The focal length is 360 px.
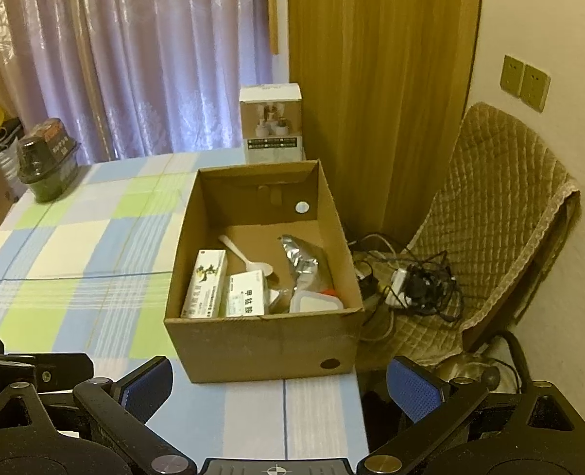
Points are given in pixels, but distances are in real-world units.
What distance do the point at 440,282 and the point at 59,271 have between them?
914mm

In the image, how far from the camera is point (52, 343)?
474mm

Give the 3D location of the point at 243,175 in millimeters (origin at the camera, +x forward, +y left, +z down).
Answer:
(622, 84, -108)

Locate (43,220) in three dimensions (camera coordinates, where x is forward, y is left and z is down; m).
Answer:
(0.735, 0.601, -0.056)

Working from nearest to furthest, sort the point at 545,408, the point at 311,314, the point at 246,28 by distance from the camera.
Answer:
the point at 545,408
the point at 311,314
the point at 246,28

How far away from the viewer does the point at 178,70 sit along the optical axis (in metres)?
1.572

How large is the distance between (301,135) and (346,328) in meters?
0.518

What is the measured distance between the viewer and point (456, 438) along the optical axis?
0.063 metres

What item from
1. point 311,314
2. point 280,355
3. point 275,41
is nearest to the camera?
point 311,314

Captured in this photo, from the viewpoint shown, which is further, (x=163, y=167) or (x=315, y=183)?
(x=163, y=167)

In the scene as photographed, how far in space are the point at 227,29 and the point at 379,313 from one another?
1.372 m

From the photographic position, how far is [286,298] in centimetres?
50.5

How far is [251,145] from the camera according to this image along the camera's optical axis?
79.4 cm

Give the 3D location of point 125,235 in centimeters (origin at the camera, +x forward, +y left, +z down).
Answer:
(68.0, 33.5, -0.9)

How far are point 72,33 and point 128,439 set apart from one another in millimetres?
1870

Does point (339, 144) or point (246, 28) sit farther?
point (246, 28)

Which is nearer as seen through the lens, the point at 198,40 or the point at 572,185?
the point at 572,185

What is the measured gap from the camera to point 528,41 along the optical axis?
597 mm

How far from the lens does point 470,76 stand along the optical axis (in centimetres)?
86.5

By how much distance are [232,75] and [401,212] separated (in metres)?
1.041

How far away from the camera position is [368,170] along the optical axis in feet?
3.425

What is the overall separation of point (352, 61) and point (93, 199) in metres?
0.721

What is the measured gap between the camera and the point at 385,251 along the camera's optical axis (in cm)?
114.8
